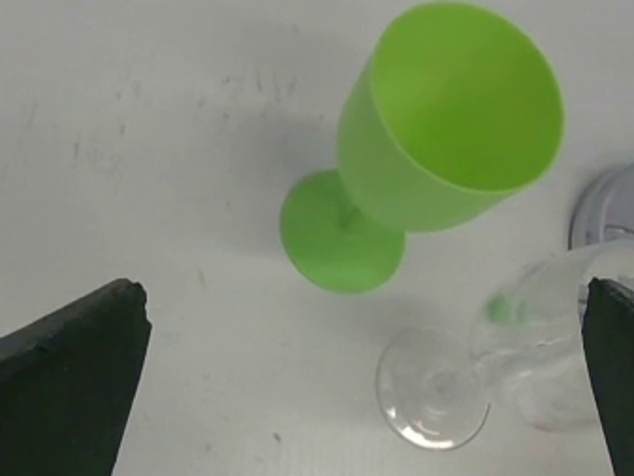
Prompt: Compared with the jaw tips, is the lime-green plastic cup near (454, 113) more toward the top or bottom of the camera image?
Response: Top

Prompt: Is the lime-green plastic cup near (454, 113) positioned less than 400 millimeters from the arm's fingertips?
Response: Yes

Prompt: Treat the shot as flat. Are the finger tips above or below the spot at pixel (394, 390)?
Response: Above

